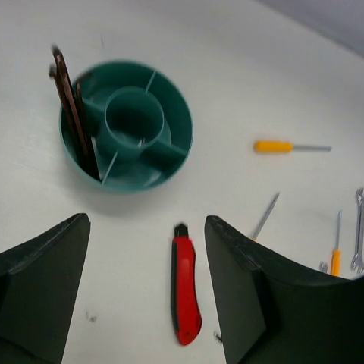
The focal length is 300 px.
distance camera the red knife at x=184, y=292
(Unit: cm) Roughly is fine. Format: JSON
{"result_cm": 39}
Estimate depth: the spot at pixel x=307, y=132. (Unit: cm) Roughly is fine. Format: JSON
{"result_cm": 53}
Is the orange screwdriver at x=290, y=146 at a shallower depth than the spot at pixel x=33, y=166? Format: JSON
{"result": false}
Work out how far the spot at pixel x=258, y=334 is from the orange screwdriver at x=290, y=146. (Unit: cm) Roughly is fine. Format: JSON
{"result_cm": 46}
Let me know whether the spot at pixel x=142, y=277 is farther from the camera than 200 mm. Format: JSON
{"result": true}
